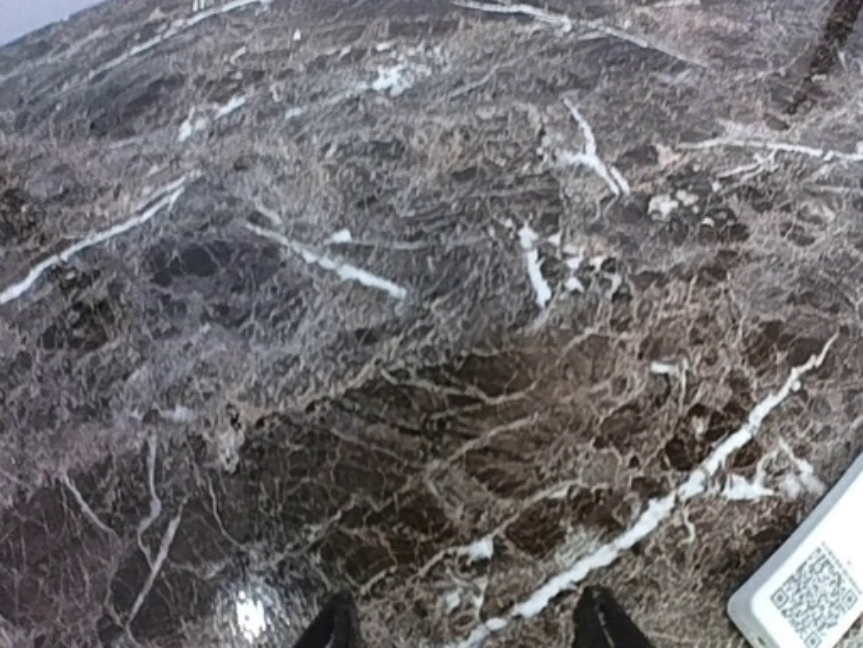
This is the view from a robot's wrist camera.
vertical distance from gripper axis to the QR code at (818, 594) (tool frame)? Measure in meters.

down: 0.05 m

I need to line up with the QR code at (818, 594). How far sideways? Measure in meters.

right: 0.11 m

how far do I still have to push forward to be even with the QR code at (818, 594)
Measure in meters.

0.03 m

